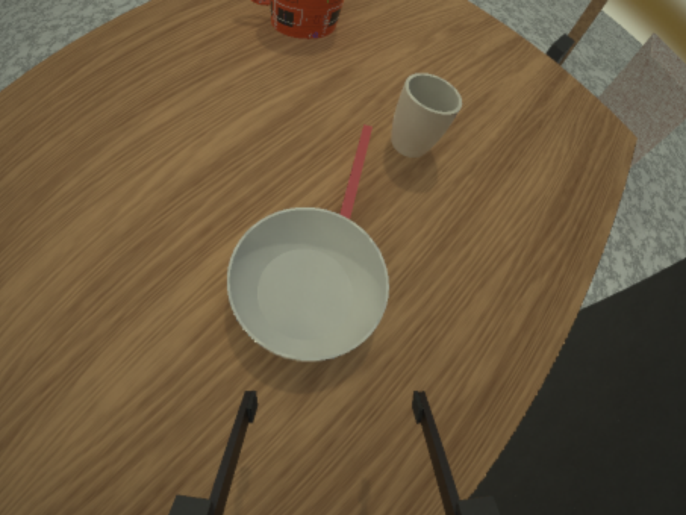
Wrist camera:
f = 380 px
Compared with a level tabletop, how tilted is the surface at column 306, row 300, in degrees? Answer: 0 deg
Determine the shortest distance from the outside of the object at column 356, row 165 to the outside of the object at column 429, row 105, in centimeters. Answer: 1.9 cm
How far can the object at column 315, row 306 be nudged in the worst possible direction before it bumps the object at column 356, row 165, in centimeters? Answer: 1.2 cm
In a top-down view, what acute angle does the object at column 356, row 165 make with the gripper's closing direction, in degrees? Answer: 77 deg
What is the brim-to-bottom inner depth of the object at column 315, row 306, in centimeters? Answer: 3.1 cm
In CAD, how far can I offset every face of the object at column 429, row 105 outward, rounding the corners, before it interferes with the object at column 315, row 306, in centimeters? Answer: 11.1 cm
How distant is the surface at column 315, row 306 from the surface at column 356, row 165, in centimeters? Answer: 13.6 cm
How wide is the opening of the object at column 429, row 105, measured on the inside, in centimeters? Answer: 4.8 cm
